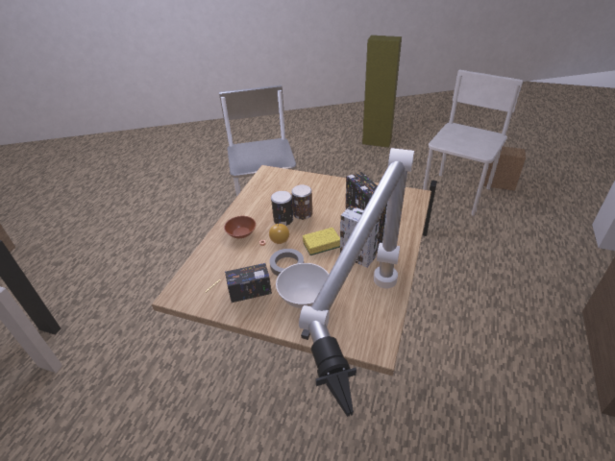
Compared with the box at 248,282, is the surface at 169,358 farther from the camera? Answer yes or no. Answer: yes
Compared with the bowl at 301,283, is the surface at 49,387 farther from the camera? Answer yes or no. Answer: yes
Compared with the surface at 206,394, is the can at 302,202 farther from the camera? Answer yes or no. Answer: no
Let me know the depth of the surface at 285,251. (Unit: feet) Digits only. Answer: 4.6
